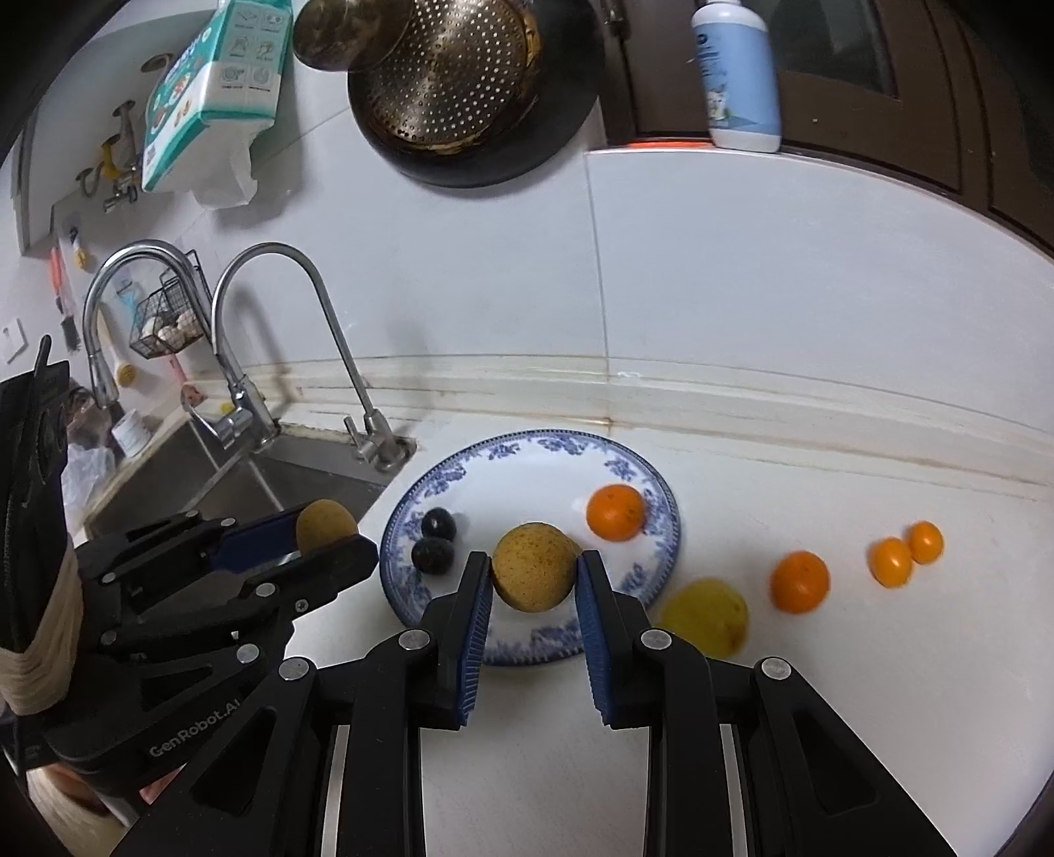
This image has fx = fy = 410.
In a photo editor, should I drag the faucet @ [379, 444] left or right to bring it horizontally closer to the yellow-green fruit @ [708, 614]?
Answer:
right
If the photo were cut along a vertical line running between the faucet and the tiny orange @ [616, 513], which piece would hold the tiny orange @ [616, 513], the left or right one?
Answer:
right
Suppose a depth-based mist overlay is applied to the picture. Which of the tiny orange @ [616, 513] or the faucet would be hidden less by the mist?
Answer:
the tiny orange
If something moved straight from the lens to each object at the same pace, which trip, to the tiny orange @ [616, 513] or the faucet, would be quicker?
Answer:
the tiny orange
